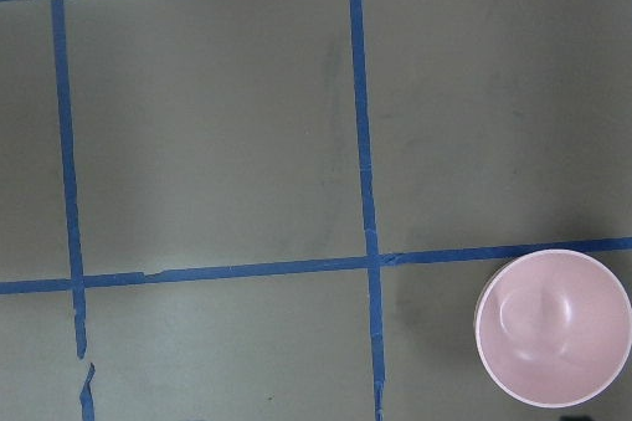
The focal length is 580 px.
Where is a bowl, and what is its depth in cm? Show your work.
Pixel: (553, 313)
Endpoints: (553, 250), (553, 407)
Span in the image = 407 - 250 = 157 px
Actual span ≈ 12.1 cm
Depth = focal length × actual span / span in the image = 580 × 12.1 / 157 = 44.7 cm
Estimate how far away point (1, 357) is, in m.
0.469
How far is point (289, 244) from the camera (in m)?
0.472
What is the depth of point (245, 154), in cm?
46.8
